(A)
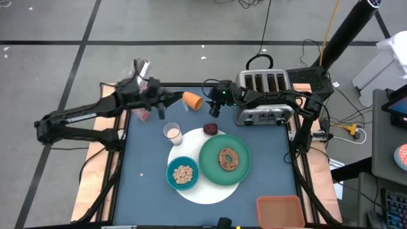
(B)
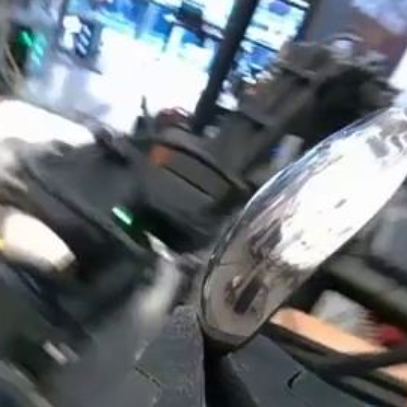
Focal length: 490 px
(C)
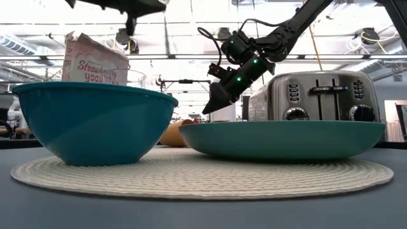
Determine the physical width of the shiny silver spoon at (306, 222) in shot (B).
approximately 0.7 inches

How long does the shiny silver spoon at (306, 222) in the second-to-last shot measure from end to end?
approximately 2.2 inches

